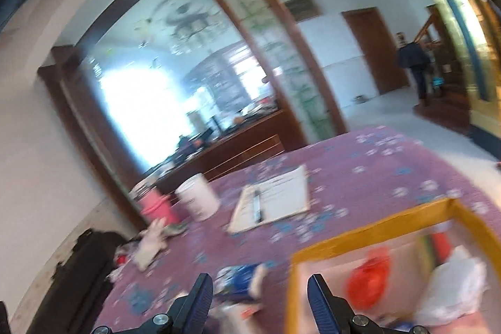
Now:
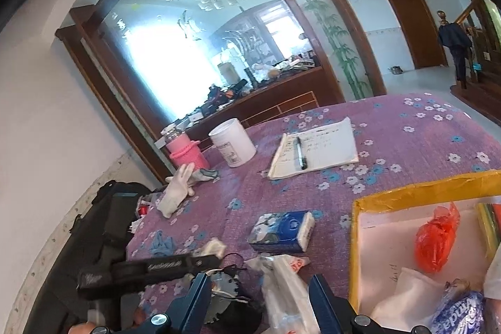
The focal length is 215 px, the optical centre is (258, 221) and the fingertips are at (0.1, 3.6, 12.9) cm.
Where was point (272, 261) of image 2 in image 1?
[228, 310]
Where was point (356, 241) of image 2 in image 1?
[296, 288]
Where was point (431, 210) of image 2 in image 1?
[367, 251]
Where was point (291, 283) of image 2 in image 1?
[242, 327]
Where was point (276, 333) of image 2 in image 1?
out of view
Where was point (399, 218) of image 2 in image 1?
[340, 261]
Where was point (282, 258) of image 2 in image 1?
[236, 307]
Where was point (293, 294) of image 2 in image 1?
out of view
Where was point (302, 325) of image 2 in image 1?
out of view
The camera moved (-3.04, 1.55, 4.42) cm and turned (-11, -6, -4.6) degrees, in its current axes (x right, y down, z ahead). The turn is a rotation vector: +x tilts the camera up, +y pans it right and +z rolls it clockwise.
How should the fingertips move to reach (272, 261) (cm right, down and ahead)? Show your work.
Match in image 1: (228, 310)
Lens distortion: too large to triangulate
Depth ≈ 19.8 cm
Right of the camera = (x − centre x) × depth / focal length = (272 − 258) × 19.8 / 215 = 1.3 cm
Down from the camera = (y − centre y) × depth / focal length = (261 − 221) × 19.8 / 215 = 3.7 cm
Offset = (right, down, depth) − fingertips = (1.3, 3.7, 19.8) − (0.1, 3.6, 12.9) = (1.2, 0.1, 6.9) cm
Between the fingers? no
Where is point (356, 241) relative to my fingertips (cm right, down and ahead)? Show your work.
Match in image 1: (296, 288)
Lens distortion: too large to triangulate
Depth ≈ 17.8 cm
Right of the camera ≈ 8.8 cm
Down from the camera ≈ 1.7 cm
Offset = (right, down, depth) − fingertips = (8.8, 1.7, 17.8) − (0.1, 3.6, 12.9) = (8.7, -1.9, 4.9) cm
Between the fingers? no
